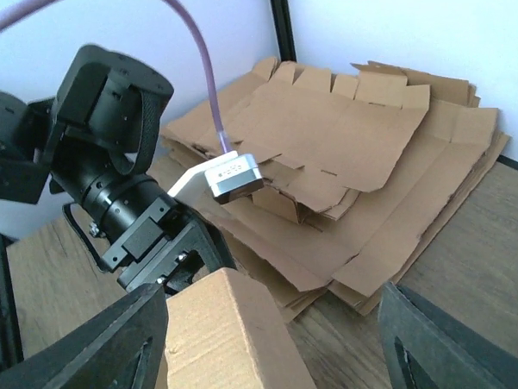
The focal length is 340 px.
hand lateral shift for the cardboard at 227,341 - Left 24 mm.
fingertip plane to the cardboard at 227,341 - 56 mm.
